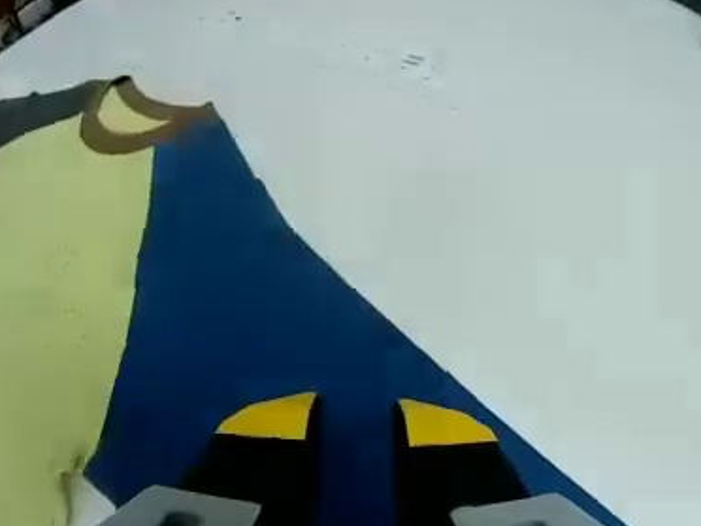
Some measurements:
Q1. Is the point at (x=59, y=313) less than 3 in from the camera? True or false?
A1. false

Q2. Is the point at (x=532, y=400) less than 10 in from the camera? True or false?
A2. true

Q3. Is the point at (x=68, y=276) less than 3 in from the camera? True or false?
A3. false

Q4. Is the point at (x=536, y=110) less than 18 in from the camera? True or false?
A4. true

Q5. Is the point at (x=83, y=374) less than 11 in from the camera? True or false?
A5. true

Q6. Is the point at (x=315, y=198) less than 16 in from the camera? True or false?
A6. true

